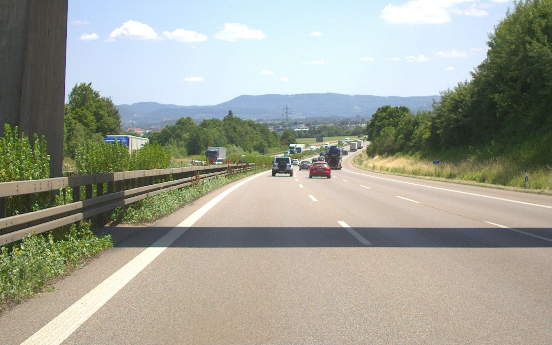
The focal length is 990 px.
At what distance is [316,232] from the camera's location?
803 inches

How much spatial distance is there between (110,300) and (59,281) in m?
1.36

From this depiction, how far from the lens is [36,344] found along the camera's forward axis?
26.4 feet

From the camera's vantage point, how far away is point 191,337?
8544 millimetres

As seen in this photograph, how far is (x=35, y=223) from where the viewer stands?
12598mm

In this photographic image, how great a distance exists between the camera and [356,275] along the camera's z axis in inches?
515

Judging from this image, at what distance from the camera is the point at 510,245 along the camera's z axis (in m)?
18.0

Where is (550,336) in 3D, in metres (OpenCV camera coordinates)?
(2.45, 1.47, 8.72)

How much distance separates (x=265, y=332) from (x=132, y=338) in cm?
121

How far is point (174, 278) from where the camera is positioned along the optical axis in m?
12.6

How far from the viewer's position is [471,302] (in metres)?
10.7

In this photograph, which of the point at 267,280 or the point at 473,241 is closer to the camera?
the point at 267,280

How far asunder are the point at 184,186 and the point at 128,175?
11629 mm

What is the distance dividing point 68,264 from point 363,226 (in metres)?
11.1

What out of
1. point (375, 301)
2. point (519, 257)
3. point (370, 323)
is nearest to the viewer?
point (370, 323)

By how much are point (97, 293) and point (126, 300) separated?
715 mm

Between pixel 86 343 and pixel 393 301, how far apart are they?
3.81m

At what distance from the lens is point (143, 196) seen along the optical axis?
23610 mm

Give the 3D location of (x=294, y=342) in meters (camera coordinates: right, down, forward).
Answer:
(0.18, 1.46, 8.35)

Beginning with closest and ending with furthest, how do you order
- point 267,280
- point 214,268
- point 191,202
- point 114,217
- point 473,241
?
point 267,280 → point 214,268 → point 473,241 → point 114,217 → point 191,202

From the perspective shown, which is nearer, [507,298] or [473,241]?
[507,298]

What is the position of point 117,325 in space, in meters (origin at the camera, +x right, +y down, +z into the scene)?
(-1.43, 1.42, 9.01)

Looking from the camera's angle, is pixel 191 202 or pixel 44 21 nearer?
pixel 44 21
